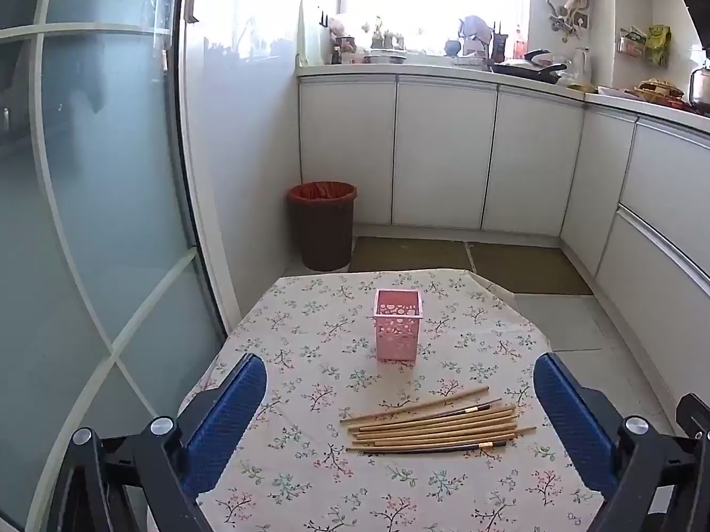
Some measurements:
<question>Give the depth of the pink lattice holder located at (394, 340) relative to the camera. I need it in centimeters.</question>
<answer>52.4 centimeters</answer>
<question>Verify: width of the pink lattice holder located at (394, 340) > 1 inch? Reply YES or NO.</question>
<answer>YES</answer>
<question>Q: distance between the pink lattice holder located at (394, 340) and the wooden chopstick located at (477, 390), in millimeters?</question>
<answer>157 millimeters</answer>
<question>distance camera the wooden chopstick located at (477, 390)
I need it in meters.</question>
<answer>0.492 meters</answer>
